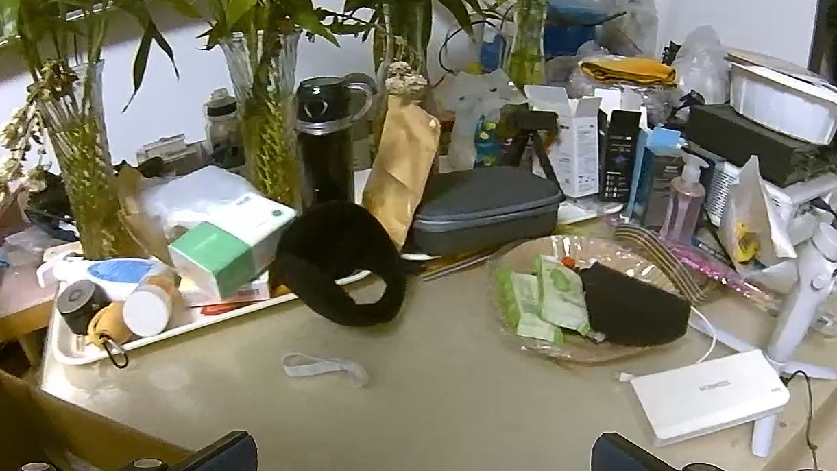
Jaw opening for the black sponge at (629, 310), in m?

Roughly 0.072 m.

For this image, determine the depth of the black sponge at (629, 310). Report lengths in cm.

It's about 51.5 cm away.

